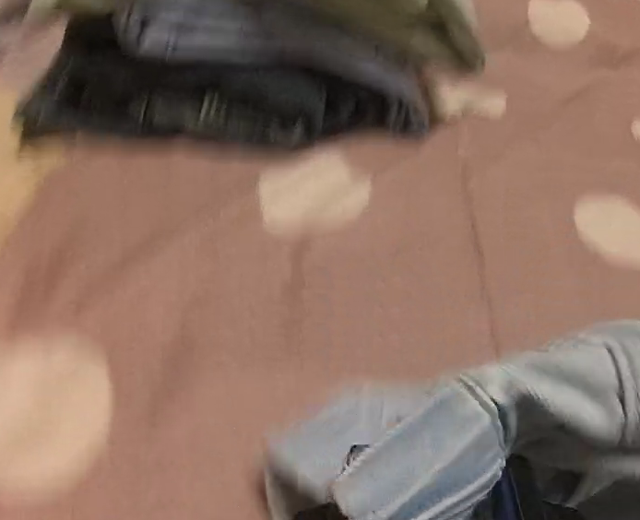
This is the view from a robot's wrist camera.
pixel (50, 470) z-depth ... 16 cm
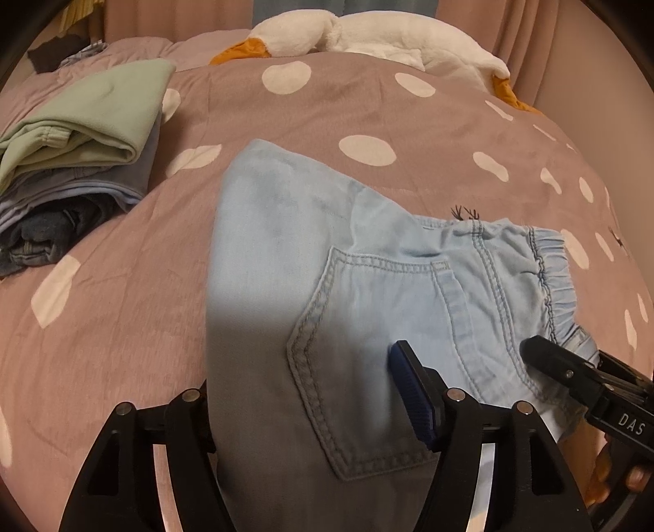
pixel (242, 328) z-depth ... 9 cm
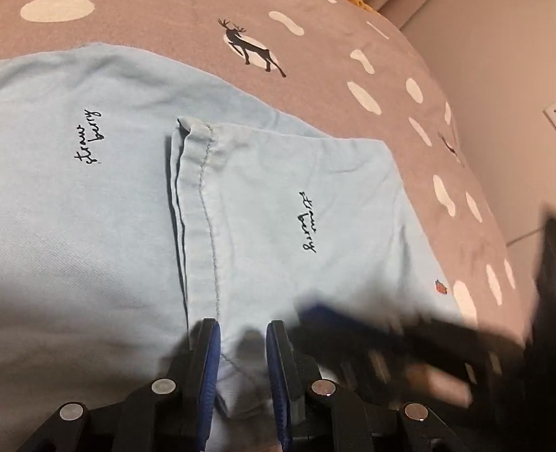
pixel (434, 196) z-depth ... 34 cm
